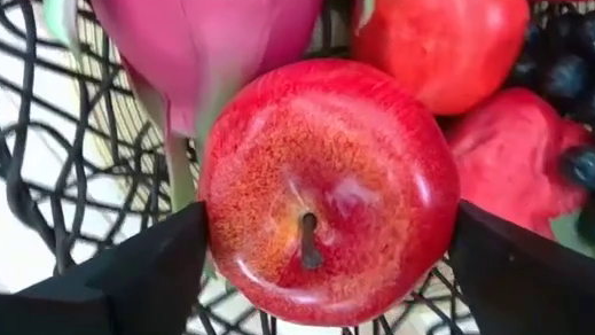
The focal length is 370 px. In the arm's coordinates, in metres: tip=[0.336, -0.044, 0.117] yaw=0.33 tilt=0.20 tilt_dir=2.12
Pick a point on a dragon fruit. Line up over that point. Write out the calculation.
Dragon fruit: pixel (200, 15)
Spot straight below the gripper: (324, 218)
Error right in the picture ≈ -0.038 m
Error up in the picture ≈ 0.059 m
Picture right, in the arm's axes = (cos(yaw), sin(yaw)) = (cos(0.33), sin(0.33)) = (0.946, 0.324)
Picture up, in the arm's axes = (-sin(yaw), cos(yaw)) = (-0.324, 0.946)
Move = error right * picture right + error up * picture up = -0.038 * (0.946, 0.324) + 0.059 * (-0.324, 0.946) = (-0.055, 0.044) m
New position = tip + move = (0.336, -0.044) + (-0.055, 0.044) = (0.281, 0.000) m
Distance to move = sqrt((-0.055)^2 + 0.044^2) = 0.070 m
Lined up before moving (within 0.02 m)? 0.070 >= 0.02, so no
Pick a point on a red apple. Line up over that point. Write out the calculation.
Red apple: pixel (326, 188)
Spot straight below the gripper: (324, 218)
Error right in the picture ≈ -0.001 m
Error up in the picture ≈ 0.013 m
Picture right, in the arm's axes = (cos(yaw), sin(yaw)) = (cos(0.33), sin(0.33)) = (0.946, 0.324)
Picture up, in the arm's axes = (-sin(yaw), cos(yaw)) = (-0.324, 0.946)
Move = error right * picture right + error up * picture up = -0.001 * (0.946, 0.324) + 0.013 * (-0.324, 0.946) = (-0.005, 0.012) m
New position = tip + move = (0.336, -0.044) + (-0.005, 0.012) = (0.331, -0.032) m
Distance to move = sqrt((-0.005)^2 + 0.012^2) = 0.013 m
Lined up before moving (within 0.02 m)? 0.013 < 0.02, so yes
